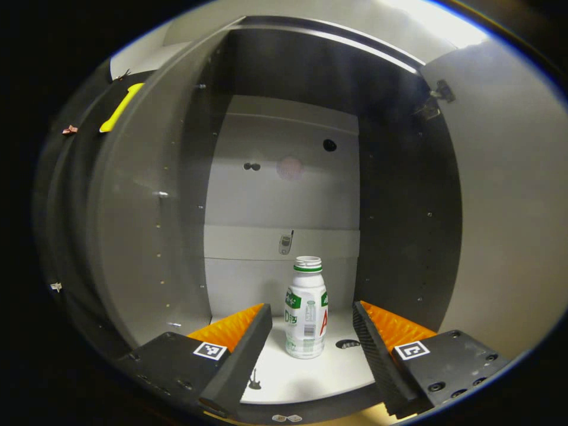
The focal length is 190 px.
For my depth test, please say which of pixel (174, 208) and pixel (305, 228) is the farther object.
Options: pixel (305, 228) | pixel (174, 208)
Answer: pixel (305, 228)
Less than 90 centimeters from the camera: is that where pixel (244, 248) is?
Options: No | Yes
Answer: Yes
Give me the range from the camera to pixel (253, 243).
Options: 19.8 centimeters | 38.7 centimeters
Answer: 38.7 centimeters
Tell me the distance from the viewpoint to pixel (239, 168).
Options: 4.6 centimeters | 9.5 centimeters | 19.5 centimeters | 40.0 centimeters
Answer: 40.0 centimeters
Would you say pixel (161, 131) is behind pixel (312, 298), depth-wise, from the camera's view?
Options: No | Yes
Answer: No
